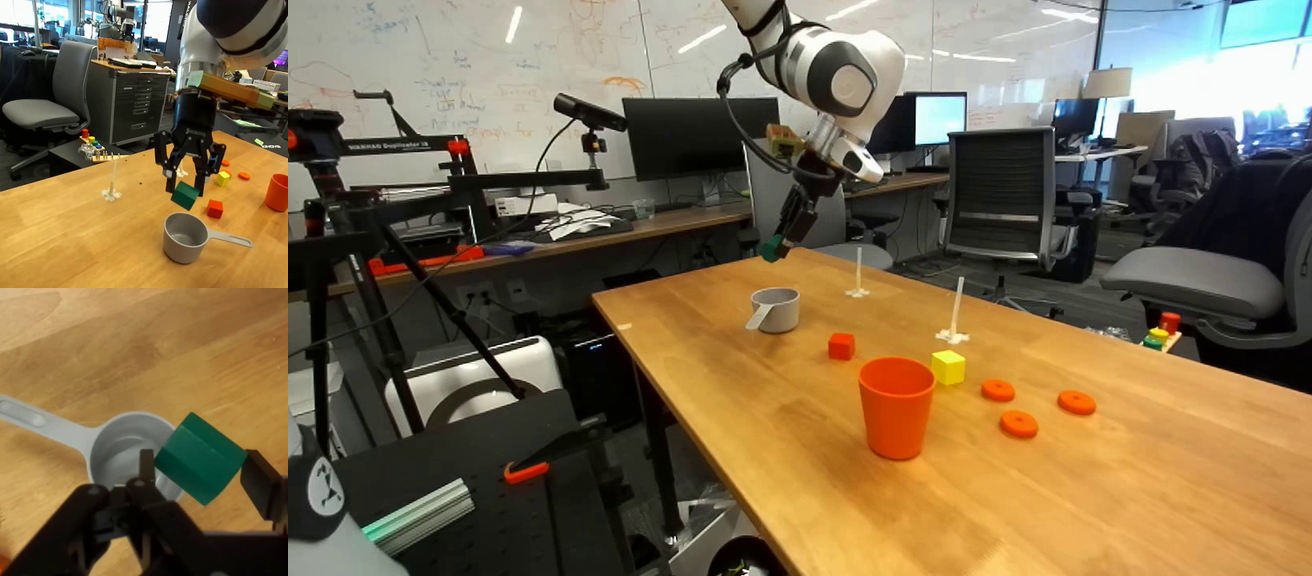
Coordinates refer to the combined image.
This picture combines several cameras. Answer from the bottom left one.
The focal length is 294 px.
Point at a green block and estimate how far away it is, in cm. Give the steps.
Pixel: (203, 459)
Opposite edges: (171, 435), (229, 482)
Size in pixels = sqrt((229 - 171)**2 + (482 - 435)**2) = 75 px
Physical size ~ 3.9 cm
Depth = focal length * physical size / size in pixels = 294 * 3.9 / 75 = 15.3 cm
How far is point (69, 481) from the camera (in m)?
0.283
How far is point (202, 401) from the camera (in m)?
0.326
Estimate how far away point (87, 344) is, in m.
0.313
